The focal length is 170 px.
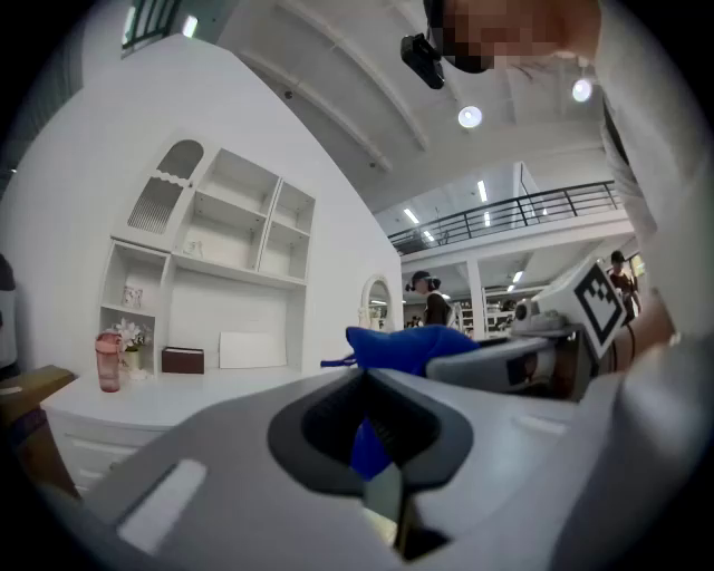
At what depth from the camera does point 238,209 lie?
720 mm

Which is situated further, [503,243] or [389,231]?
[389,231]

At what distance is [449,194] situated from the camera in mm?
4601

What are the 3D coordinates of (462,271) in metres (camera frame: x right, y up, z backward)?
(2.774, 0.431, -4.148)

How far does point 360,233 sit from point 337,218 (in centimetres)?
36.0

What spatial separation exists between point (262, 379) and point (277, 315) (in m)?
0.452

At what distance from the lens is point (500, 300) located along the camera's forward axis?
3.158 meters

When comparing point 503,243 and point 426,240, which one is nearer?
point 503,243

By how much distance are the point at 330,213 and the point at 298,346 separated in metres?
1.217

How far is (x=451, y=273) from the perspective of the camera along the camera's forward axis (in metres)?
4.460

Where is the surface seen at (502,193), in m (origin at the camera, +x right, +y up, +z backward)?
(4.458, 2.952, -3.915)

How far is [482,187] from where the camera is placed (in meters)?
4.049

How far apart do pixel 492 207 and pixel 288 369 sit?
5.338 m

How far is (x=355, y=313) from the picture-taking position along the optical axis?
161.9cm

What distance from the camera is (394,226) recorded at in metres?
5.712

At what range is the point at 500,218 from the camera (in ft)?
11.070

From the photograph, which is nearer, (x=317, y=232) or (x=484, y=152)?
(x=317, y=232)
